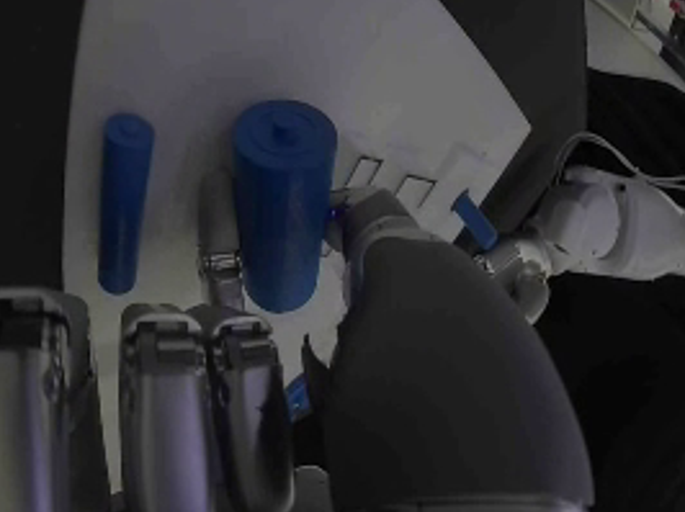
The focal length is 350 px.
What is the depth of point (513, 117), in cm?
26.1
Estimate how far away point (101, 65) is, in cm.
7.8
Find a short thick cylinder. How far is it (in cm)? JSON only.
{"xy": [281, 201], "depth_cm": 11.0}
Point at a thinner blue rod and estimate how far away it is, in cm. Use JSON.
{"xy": [124, 196], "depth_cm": 9.0}
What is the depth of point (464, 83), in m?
0.183
